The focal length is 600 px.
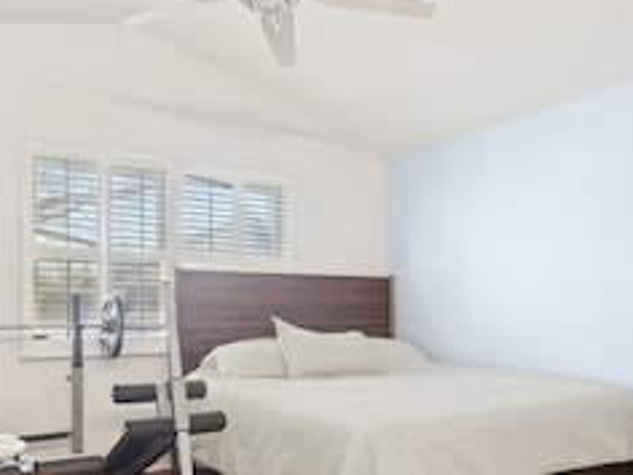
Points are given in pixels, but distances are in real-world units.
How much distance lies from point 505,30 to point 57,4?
2581 mm

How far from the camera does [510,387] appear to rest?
130 inches

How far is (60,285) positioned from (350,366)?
201 centimetres

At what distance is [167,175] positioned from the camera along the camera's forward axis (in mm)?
4346

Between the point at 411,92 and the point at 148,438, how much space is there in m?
2.95

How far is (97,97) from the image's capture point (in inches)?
162

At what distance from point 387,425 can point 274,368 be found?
1.66 m

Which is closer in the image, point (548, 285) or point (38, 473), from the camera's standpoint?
point (38, 473)

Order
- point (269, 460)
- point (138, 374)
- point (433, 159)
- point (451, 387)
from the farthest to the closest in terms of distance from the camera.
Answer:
point (433, 159) > point (138, 374) > point (451, 387) > point (269, 460)

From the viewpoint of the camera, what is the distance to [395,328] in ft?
17.3

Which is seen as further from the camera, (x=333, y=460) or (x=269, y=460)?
(x=269, y=460)

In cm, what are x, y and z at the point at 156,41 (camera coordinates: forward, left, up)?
(443, 116, 134)

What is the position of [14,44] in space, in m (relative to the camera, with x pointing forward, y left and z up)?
(3.84, 1.91, 1.17)

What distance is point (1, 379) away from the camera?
139 inches

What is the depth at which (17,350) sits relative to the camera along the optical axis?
11.9 feet

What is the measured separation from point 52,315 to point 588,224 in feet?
11.5

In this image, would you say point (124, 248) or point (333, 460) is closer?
point (333, 460)

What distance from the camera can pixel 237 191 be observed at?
468 cm

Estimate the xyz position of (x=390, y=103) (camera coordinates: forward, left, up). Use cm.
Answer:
(458, -51, 92)

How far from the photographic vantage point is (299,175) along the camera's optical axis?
500cm

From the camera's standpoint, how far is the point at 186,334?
4.18m

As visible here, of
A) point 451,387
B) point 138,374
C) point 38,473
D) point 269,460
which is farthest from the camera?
point 138,374

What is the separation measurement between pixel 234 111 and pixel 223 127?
156mm
